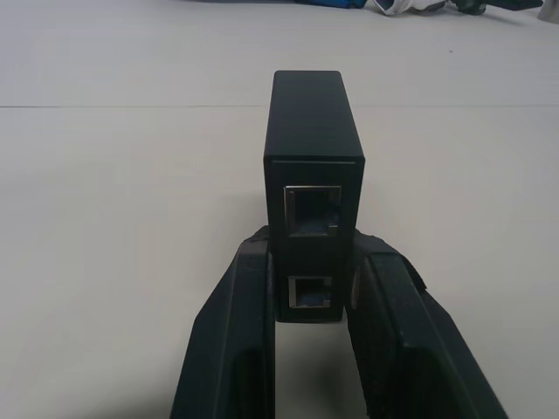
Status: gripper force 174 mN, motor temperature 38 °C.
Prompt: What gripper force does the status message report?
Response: 174 mN

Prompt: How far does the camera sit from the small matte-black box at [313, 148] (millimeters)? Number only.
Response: 74

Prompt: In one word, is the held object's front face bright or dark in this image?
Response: Dark

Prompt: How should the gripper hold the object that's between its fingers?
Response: Keep a gentle, even squeeze on its two opposite sides so it doesn't slip or get crushed.

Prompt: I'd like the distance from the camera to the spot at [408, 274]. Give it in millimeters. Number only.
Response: 70

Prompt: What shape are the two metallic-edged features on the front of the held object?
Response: They are roughly square.

